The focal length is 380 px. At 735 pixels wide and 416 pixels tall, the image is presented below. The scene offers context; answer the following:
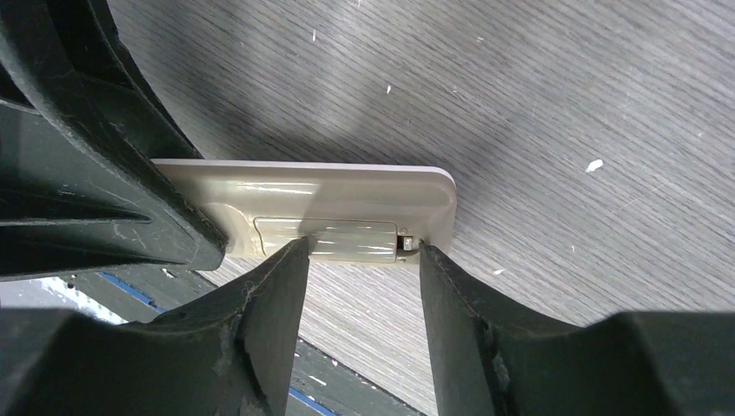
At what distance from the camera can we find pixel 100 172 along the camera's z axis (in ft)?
0.372

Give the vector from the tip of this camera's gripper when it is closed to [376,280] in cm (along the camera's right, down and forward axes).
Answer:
(0.7, 2.1, 4.9)

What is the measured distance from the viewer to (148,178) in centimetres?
12.0

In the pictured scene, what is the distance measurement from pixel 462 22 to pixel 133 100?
12.1cm

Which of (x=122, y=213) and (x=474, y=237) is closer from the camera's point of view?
(x=122, y=213)

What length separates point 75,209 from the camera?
0.119 metres

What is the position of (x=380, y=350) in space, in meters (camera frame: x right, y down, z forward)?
(0.007, 0.086, 0.228)

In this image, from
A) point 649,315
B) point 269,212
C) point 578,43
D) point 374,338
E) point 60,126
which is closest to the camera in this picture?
point 649,315

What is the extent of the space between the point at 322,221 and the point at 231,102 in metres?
0.073

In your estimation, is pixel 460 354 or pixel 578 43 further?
pixel 578 43

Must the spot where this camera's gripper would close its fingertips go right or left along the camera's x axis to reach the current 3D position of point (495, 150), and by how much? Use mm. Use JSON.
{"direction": "right", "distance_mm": 51}

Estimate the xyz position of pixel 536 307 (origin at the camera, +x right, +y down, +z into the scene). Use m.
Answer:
(0.078, 0.046, 0.175)

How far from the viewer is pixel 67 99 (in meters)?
0.095

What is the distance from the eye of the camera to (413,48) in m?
0.133

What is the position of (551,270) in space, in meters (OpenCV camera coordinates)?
(0.079, 0.027, 0.162)

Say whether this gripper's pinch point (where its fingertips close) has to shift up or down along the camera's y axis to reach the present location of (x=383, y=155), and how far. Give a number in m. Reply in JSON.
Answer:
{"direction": "up", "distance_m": 0.040}

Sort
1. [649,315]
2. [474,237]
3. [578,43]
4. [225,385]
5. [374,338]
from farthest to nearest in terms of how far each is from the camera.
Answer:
[374,338], [474,237], [578,43], [225,385], [649,315]

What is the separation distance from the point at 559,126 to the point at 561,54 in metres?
0.025

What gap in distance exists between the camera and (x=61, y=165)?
109 millimetres

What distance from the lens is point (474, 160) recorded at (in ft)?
0.485

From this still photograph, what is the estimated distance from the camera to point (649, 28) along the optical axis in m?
0.110

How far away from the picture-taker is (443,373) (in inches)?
3.89

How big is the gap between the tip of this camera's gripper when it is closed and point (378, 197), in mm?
26

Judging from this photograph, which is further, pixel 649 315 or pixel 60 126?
pixel 60 126

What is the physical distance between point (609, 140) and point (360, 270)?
0.411 feet

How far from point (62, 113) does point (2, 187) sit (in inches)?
1.58

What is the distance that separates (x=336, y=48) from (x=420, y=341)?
15.9cm
